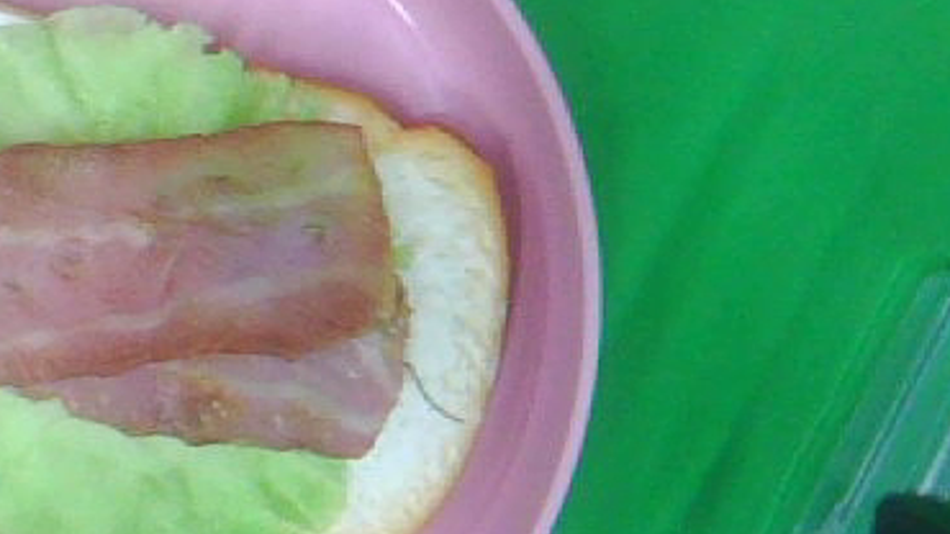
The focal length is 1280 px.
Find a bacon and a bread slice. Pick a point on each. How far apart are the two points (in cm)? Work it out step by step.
Bacon: at (21, 265), depth ~ 23.5 cm
Bread slice: at (432, 178), depth ~ 25.9 cm
Offset in the image plane ~ 7.8 cm
Depth offset = 25.9 - 23.5 = 2.4 cm
Straight-line distance = sqrt(offset in the image plane**2 + depth offset**2) = sqrt(7.8**2 + 2.4**2) = 8.2 cm
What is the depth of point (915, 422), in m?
0.311
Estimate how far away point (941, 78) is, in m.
0.305
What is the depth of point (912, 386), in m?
0.310
